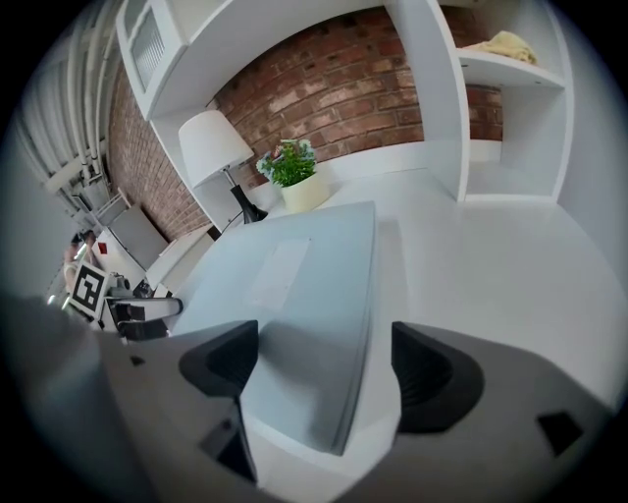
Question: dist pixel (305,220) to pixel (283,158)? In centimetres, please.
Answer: 26.3 cm

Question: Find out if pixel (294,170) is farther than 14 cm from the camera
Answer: yes

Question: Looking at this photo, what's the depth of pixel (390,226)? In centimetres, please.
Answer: 23.7 cm

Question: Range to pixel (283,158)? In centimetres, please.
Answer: 32.9 cm

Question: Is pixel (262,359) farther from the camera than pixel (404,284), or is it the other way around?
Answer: pixel (404,284)

